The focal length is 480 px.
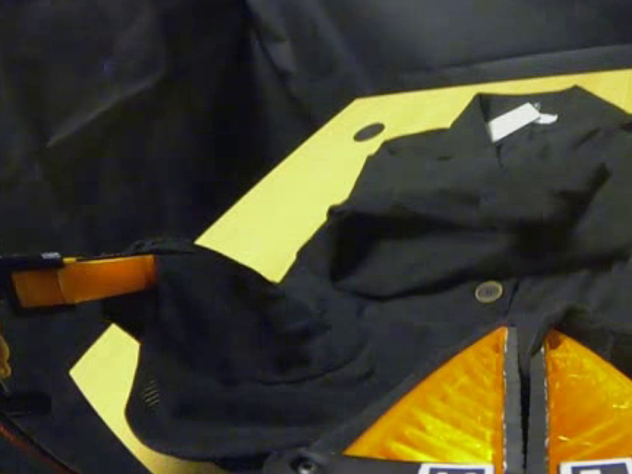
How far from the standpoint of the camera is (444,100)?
0.716 m

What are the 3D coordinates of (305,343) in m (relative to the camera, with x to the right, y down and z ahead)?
(-0.013, 0.088, 0.354)

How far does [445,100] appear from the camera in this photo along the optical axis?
71.3 centimetres

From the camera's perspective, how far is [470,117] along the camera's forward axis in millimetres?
586

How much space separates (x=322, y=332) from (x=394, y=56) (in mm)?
822

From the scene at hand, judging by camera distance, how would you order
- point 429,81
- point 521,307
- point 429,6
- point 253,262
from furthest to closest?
point 429,81, point 429,6, point 253,262, point 521,307

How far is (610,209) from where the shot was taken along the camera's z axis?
0.323 metres

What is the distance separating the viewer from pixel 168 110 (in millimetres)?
1006

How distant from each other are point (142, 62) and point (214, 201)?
1.276 ft

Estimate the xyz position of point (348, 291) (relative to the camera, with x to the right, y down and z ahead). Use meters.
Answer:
(0.026, 0.051, 0.405)

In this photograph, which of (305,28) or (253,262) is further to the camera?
(305,28)

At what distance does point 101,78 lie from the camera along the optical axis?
0.879 meters

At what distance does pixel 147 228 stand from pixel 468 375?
3.255ft

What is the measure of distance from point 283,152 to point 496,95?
2.236 ft

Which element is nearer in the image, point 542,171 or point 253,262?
point 542,171

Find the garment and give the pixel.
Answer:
[490, 211]

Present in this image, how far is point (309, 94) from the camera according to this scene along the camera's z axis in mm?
1146

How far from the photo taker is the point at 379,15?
3.028 feet
